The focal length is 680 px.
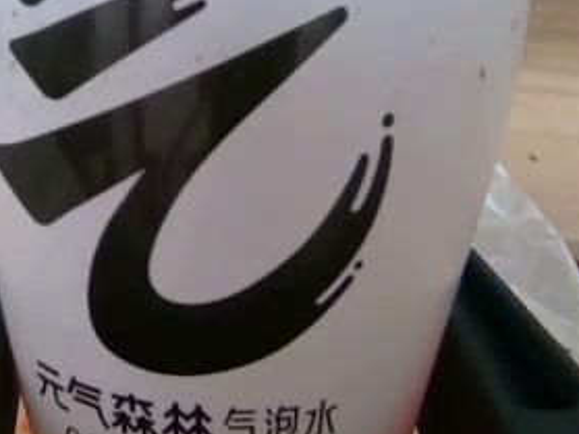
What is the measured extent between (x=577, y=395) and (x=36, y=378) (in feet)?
0.212

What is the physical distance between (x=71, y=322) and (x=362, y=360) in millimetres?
32

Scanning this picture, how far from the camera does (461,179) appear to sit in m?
0.073

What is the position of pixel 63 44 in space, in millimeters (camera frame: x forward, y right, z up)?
(58, -20, 16)

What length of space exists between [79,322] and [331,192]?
3.0cm

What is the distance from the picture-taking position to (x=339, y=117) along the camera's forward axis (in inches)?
2.45

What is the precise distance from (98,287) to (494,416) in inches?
1.87

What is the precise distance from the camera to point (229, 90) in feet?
0.193

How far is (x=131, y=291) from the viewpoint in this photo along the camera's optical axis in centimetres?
6.7

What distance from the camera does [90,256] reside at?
66 millimetres

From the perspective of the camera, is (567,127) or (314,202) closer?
(314,202)

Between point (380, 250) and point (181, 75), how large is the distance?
0.027m

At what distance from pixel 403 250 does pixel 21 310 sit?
4.3 centimetres

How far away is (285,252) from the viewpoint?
6.6 cm

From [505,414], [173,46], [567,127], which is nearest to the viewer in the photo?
[173,46]

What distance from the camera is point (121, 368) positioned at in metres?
0.071

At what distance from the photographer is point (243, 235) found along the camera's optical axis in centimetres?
6.5

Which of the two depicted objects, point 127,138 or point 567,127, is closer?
point 127,138

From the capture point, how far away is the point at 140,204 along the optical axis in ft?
0.207

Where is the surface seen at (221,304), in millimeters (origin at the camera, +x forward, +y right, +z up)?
(67, -7, -9)

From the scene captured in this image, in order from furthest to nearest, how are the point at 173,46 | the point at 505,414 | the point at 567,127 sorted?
the point at 567,127, the point at 505,414, the point at 173,46

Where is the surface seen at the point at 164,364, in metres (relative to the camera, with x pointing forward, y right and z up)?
(0.070, -0.013, -0.016)

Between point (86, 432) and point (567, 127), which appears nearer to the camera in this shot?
point (86, 432)
